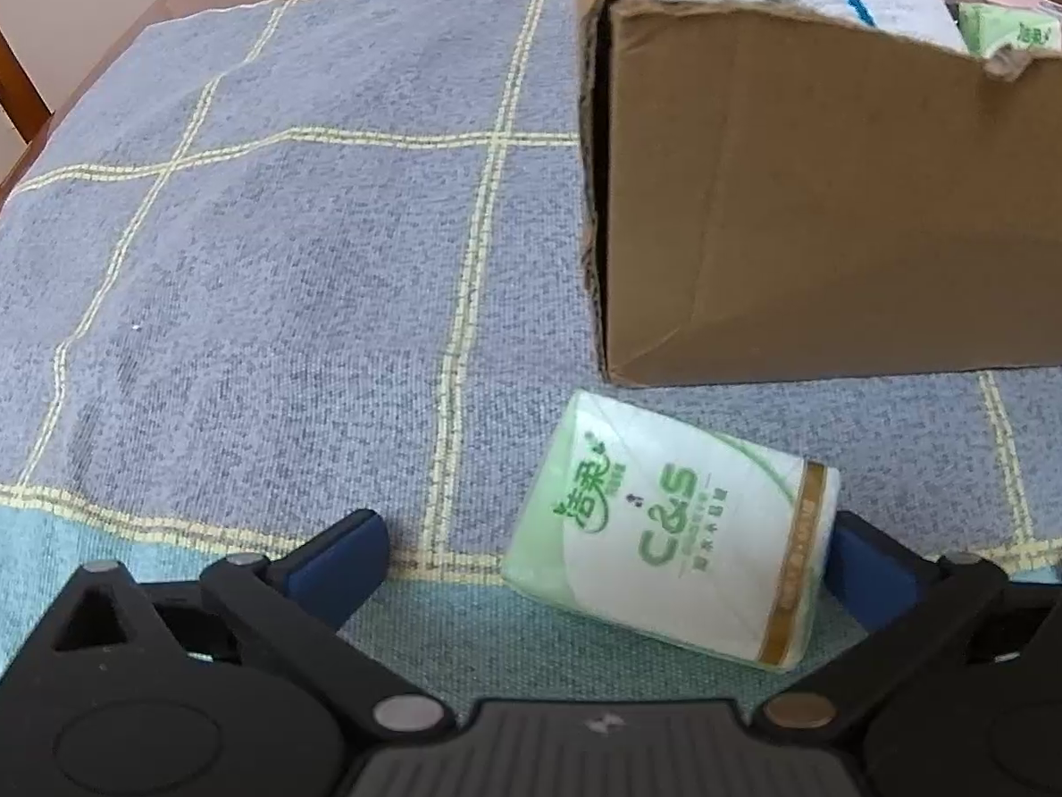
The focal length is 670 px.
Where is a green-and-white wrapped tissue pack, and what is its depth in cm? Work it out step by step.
Position in the image: (684, 528)
Edges: (532, 486), (822, 577)
Span in pixels = sqrt((822 - 532)^2 + (577 - 486)^2) = 304 px
True span ≈ 6.2 cm
Distance = focal length * true span / span in pixels = 670 * 6.2 / 304 = 13.7 cm
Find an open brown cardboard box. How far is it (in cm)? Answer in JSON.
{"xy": [925, 224], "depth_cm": 11.3}
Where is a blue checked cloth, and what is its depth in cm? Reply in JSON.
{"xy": [255, 224], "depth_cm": 20.0}
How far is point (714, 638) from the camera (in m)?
0.12
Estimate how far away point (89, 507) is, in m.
0.14
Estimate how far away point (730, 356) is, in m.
0.15
